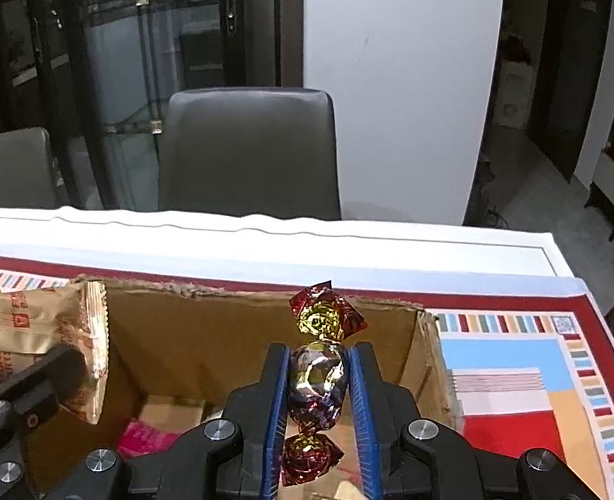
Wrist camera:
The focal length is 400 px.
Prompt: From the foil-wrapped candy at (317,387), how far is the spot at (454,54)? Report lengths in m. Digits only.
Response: 1.198

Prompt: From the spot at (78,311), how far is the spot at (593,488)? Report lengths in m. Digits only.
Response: 0.404

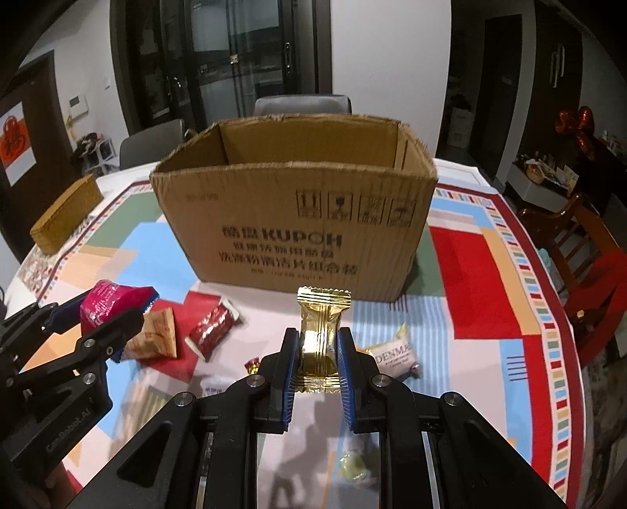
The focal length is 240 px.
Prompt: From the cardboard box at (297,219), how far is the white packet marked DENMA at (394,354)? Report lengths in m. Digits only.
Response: 0.131

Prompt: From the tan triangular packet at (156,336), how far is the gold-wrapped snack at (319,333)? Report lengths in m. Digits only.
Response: 0.188

